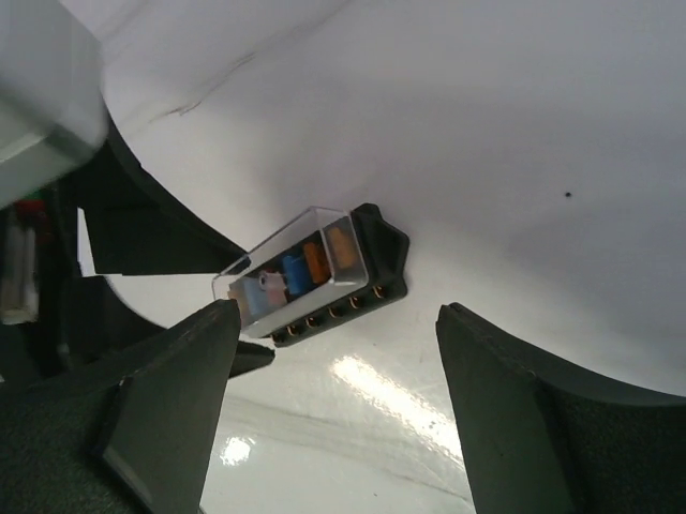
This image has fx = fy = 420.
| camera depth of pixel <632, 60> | 156 millimeters. |
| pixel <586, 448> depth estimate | 61 millimeters. |
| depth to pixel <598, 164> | 162 millimeters. |
